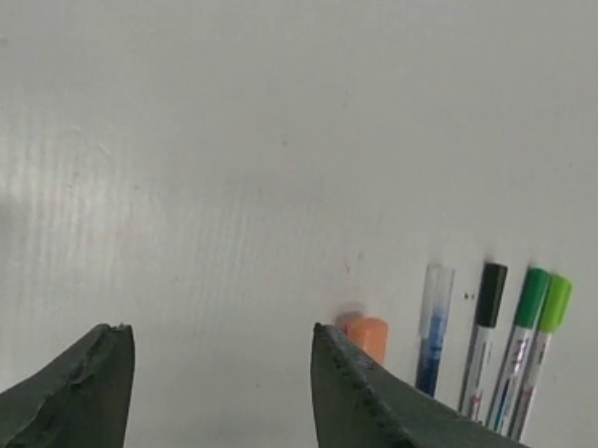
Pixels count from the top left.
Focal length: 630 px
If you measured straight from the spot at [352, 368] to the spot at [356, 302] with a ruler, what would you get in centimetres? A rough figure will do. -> 24
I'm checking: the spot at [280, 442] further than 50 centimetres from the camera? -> no
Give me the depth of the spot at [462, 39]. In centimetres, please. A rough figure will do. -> 37
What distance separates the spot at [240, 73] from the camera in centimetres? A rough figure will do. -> 28
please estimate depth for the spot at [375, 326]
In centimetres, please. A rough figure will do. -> 34
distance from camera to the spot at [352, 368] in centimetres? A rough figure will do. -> 11
